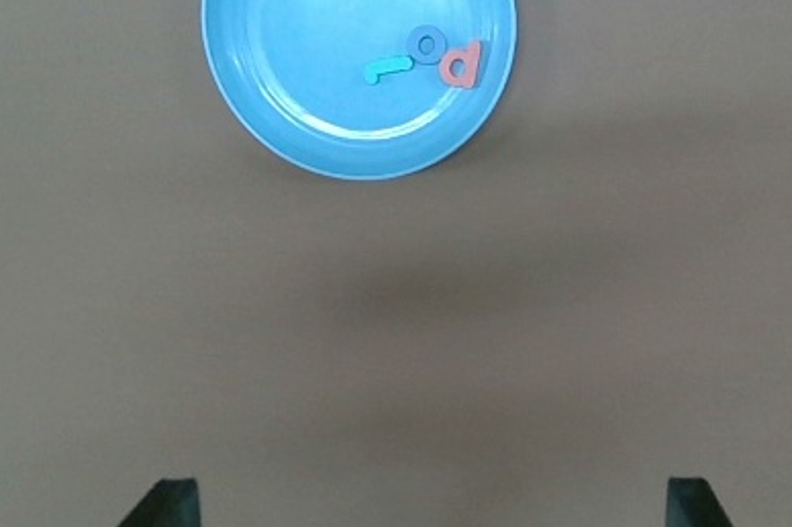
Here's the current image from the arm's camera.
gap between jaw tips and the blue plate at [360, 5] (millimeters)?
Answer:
405
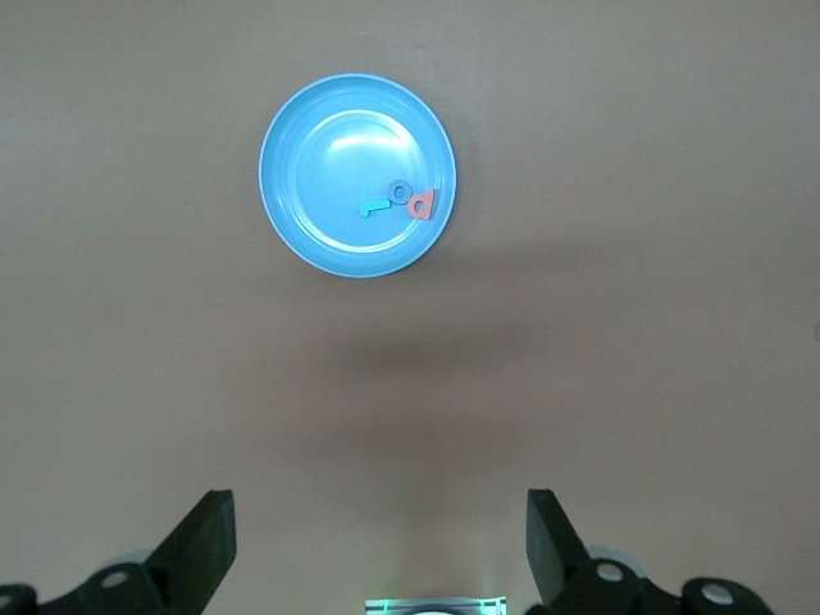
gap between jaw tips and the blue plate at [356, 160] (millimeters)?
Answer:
412
